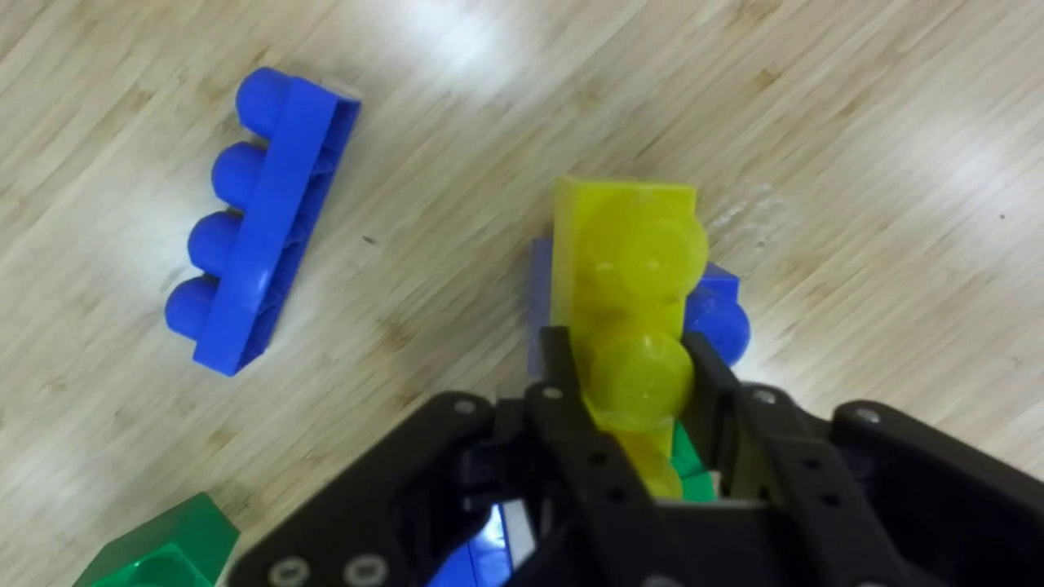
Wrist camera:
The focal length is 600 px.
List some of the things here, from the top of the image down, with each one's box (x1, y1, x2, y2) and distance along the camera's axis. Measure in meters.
- blue toy block: [166, 68, 361, 376], 0.234 m
- green toy block: [74, 493, 239, 587], 0.273 m

